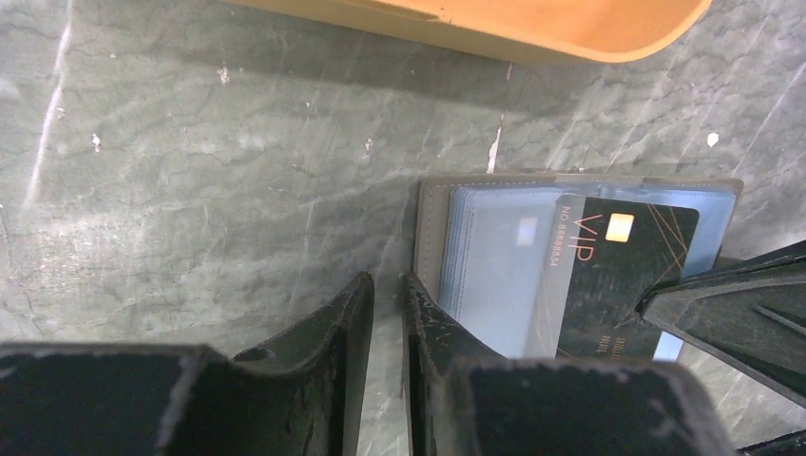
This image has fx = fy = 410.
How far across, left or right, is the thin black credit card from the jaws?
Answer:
Right by 9.2 cm.
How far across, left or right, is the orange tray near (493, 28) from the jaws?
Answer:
Right by 2.6 cm.
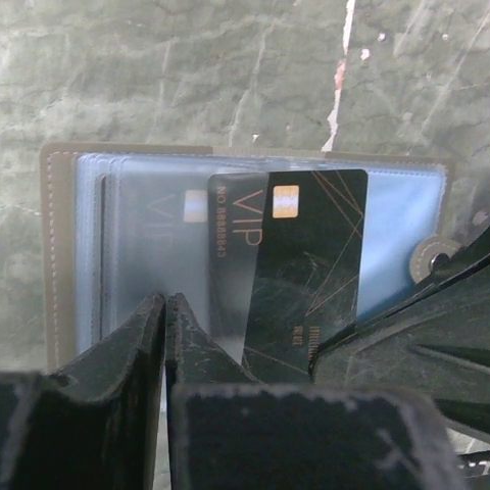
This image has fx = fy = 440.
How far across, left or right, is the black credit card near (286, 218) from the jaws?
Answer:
Right by 4.1 cm.
